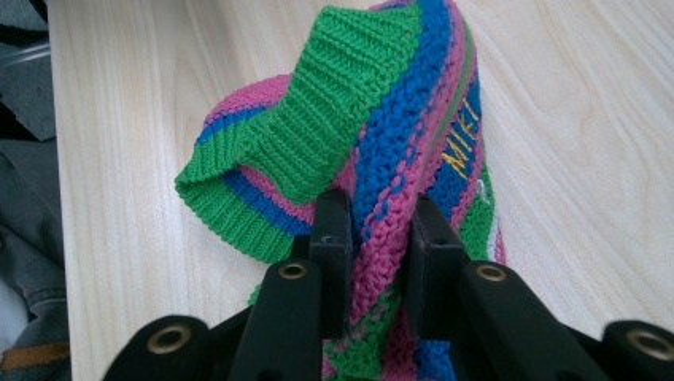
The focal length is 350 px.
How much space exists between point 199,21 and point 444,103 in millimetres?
173

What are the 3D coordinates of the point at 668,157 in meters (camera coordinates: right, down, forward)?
(0.147, -0.014, 0.153)

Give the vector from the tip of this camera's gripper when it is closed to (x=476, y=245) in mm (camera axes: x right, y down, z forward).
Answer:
(37, 12, 2)

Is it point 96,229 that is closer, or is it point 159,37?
point 96,229

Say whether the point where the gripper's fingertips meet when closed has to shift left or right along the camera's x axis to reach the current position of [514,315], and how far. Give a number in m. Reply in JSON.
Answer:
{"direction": "right", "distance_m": 0.020}

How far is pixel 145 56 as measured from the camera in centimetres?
19.2

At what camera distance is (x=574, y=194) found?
0.150 m

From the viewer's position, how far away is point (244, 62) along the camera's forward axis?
0.612 feet

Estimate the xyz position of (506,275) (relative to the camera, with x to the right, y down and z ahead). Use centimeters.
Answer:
(3.3, 1.6, 6.6)

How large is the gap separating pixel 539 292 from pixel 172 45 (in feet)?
0.723

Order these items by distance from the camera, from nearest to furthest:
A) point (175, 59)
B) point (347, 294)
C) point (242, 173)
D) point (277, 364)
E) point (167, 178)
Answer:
1. point (277, 364)
2. point (347, 294)
3. point (242, 173)
4. point (167, 178)
5. point (175, 59)

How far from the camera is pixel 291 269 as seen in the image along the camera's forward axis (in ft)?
0.226

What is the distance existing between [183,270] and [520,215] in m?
0.147

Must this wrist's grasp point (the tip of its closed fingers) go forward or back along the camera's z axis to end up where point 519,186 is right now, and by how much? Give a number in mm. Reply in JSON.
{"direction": "forward", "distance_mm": 40}

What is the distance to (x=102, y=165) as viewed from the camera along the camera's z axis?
6.65 inches

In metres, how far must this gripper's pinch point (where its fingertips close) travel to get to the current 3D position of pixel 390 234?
0.032

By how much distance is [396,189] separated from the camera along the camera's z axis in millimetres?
81

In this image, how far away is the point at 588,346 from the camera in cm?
5.7

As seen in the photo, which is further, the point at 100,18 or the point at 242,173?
the point at 100,18

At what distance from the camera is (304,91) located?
0.090 m

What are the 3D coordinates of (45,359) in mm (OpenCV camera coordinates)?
(-184, 107, 217)

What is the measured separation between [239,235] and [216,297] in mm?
41

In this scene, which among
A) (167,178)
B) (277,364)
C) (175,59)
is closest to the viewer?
(277,364)

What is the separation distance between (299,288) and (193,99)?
15.1cm

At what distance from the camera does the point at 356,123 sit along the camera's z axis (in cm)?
8.3

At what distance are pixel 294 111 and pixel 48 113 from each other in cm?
122.9

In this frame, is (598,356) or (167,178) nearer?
(598,356)
